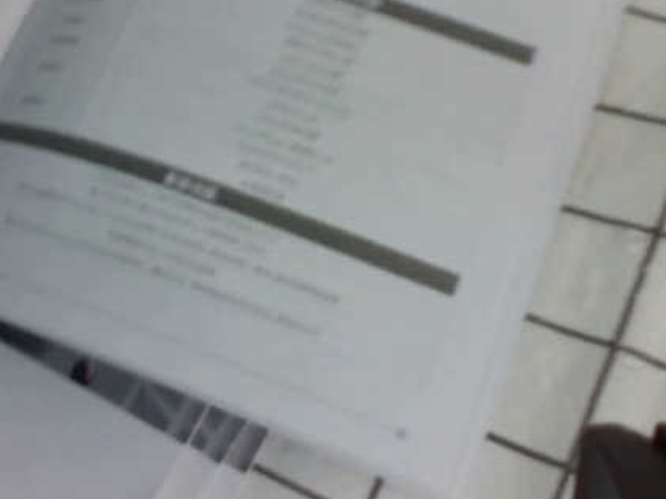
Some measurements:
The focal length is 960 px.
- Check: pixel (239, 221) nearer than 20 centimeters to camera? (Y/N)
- N.
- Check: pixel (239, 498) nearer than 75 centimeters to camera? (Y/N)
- Y.
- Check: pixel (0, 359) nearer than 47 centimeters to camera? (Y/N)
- Y.
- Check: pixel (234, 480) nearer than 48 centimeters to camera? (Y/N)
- Y.
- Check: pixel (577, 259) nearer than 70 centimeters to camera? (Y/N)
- Y.
